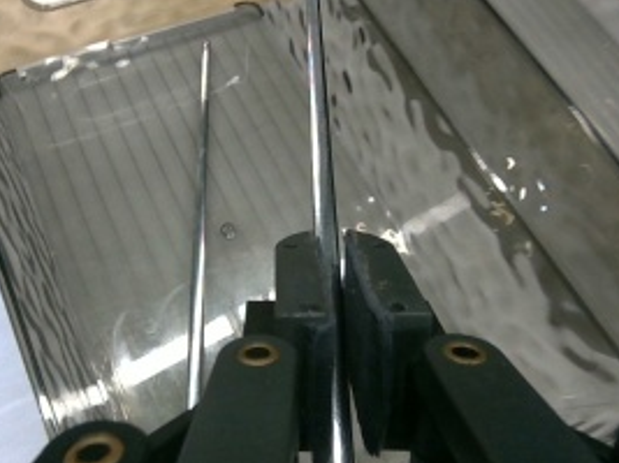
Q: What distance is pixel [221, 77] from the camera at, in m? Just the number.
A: 0.265
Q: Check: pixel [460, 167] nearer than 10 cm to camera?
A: No
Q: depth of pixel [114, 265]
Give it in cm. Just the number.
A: 21.5
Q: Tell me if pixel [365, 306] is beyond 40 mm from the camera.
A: Yes
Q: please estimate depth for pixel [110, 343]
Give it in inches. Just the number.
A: 7.9
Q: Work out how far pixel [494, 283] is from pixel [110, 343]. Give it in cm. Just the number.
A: 17.4
